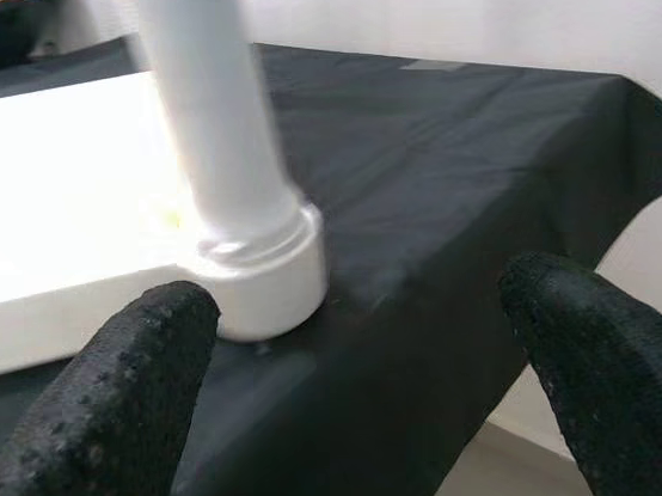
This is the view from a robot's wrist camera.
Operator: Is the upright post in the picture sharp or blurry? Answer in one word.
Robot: Blurry
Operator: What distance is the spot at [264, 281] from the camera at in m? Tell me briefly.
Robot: Around 0.193 m.
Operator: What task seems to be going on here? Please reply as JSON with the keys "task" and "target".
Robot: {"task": "moving the gripper near an object, possibly to grasp it", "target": "white object with an upright post"}
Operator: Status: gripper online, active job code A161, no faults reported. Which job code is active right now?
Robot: Job code A161
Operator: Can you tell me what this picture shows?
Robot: Two dark, textured gripper fingers reach toward a white object with an upright cylindrical post, which rests on a surface draped in black covering beside a pale wall.
